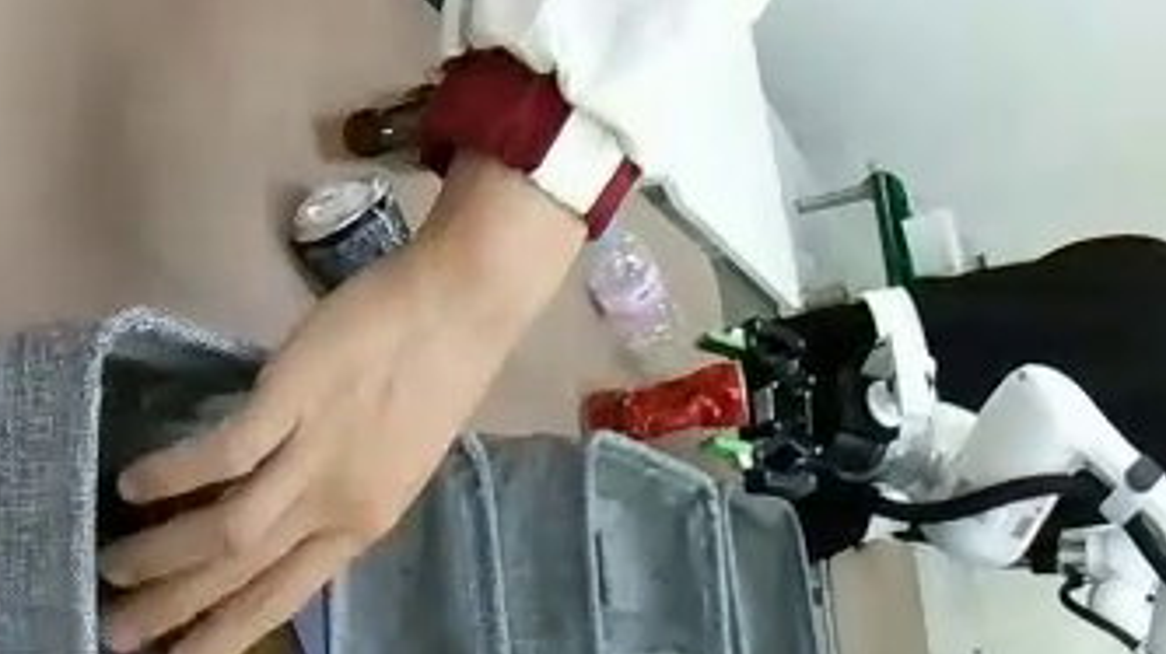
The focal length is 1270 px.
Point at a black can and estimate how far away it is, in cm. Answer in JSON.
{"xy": [369, 215], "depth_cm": 61.6}
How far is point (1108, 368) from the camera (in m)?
1.834
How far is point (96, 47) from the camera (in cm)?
51.3
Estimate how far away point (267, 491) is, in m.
0.417
